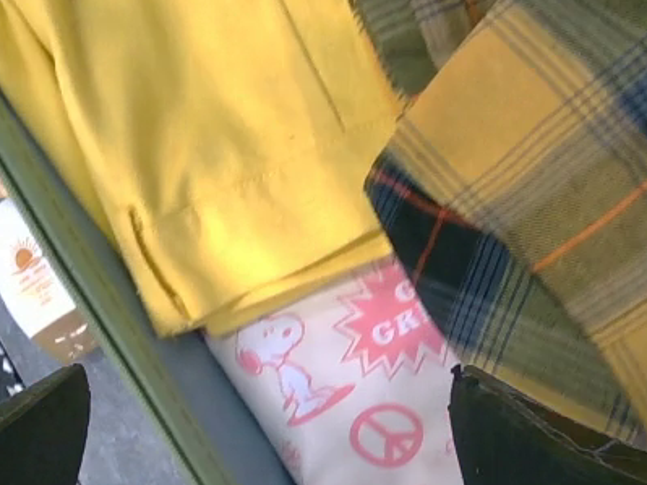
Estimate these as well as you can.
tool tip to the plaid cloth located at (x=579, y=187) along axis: 0.059 meters
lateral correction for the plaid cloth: Right
